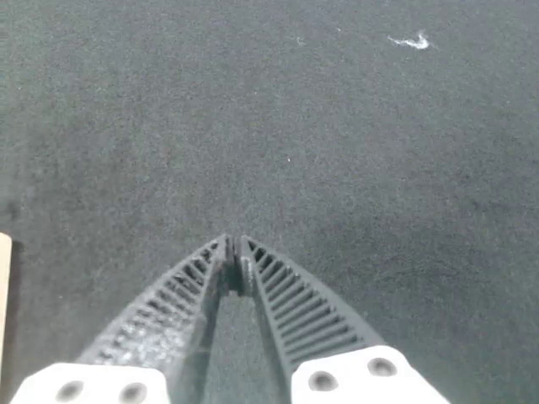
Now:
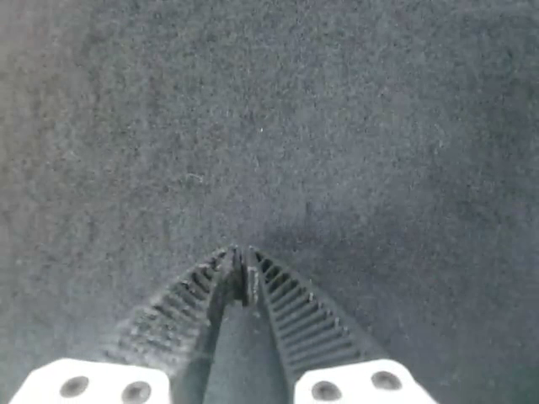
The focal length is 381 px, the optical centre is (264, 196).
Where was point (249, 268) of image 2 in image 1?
moved
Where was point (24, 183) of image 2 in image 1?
out of view
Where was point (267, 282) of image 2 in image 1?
moved
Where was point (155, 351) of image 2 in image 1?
moved
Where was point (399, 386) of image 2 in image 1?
on the gripper
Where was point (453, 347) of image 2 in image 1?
out of view
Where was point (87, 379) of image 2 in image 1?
on the gripper
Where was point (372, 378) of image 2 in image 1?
on the gripper
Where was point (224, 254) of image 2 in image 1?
moved
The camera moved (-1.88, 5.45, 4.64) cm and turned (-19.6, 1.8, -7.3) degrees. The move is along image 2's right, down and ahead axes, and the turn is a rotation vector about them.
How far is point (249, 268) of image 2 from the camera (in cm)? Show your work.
Match in image 1: it moved, so can't triangulate
Estimated depth ≈ 11.5 cm
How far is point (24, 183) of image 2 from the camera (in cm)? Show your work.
Match in image 1: out of view, so can't triangulate
Estimated depth ≈ 14.0 cm
